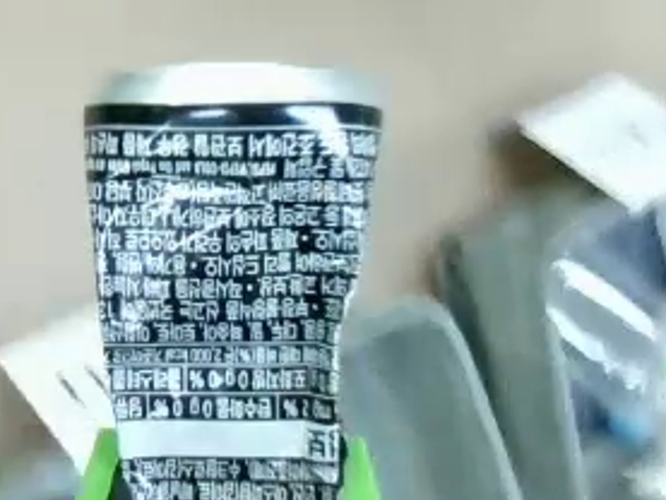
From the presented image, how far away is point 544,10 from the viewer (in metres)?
0.64

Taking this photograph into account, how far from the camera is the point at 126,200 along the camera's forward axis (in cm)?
12.4

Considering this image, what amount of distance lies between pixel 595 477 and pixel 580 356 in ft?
0.29

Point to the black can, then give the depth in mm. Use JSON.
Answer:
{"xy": [229, 311], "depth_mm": 127}

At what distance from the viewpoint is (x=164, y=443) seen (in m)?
0.13

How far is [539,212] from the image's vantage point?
547mm

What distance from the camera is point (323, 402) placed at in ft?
0.43

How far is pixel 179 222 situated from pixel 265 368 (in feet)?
0.08

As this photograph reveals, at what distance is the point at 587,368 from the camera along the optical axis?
62.8cm

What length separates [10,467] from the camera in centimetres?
39.6

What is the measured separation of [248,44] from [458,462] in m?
0.27

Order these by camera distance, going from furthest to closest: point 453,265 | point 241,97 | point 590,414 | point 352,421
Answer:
point 590,414
point 453,265
point 352,421
point 241,97

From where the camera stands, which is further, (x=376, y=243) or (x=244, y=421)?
(x=376, y=243)

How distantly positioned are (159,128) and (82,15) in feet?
1.14

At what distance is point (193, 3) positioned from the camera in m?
0.47

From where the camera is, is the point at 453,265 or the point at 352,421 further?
the point at 453,265

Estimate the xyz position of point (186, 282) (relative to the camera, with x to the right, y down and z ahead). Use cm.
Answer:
(-2.1, 0.5, 12.6)

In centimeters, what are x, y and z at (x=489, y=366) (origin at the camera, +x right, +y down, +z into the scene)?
(9.8, 7.0, 53.2)
